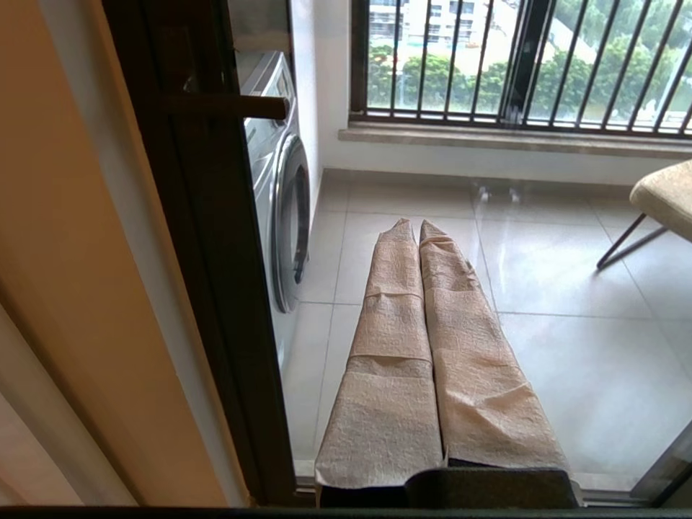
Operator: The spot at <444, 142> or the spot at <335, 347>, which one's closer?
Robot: It's the spot at <335, 347>.
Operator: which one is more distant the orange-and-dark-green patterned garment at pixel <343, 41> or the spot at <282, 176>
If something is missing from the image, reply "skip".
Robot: skip
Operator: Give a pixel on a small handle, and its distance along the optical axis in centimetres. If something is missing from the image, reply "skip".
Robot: <231, 106>, 46.0 cm
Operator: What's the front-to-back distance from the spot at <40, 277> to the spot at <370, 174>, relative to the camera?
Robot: Close to 168.7 cm.
